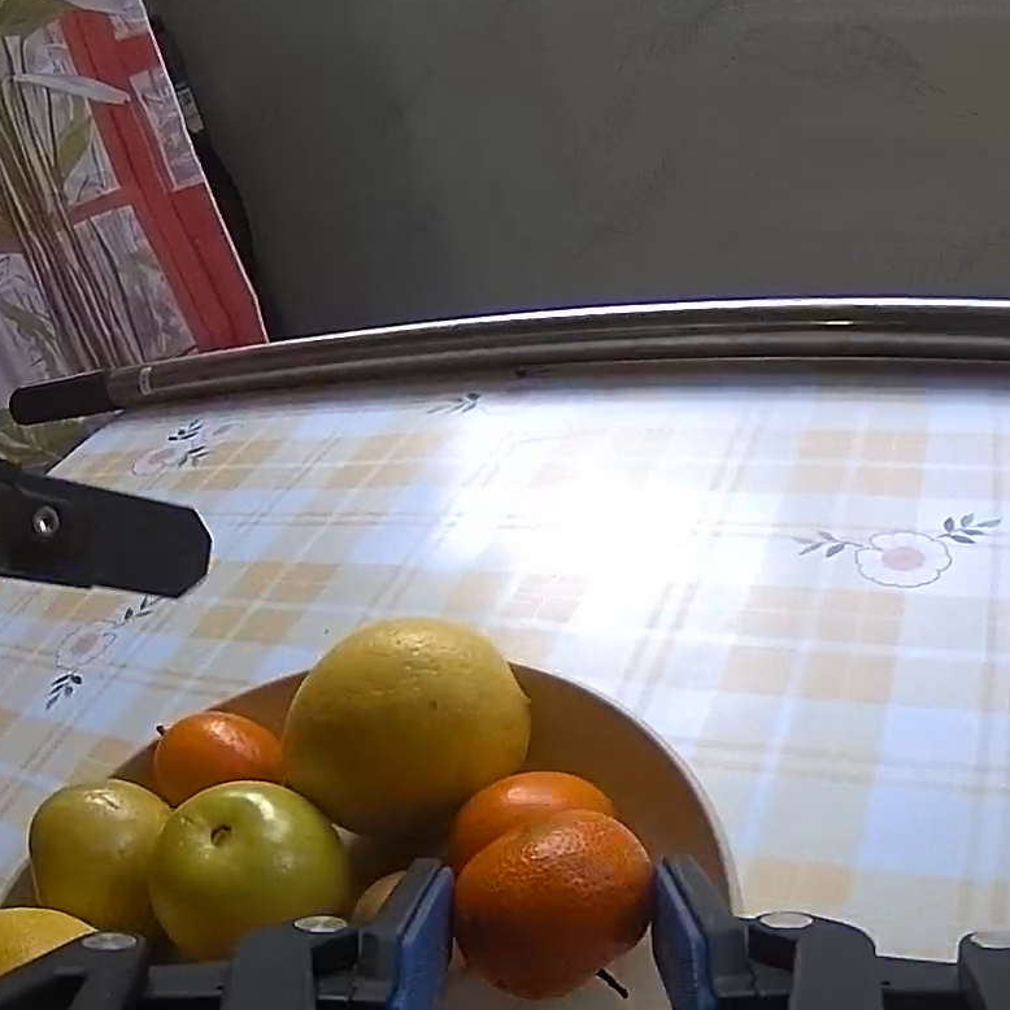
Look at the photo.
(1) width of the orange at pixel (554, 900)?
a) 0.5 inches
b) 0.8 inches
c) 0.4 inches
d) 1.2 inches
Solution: d
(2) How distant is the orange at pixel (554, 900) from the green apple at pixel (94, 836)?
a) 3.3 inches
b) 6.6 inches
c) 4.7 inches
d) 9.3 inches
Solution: c
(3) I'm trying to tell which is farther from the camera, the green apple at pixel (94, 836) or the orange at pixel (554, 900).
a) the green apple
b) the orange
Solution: a
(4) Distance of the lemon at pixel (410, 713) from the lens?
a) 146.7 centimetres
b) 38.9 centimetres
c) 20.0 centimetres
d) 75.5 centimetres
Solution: c
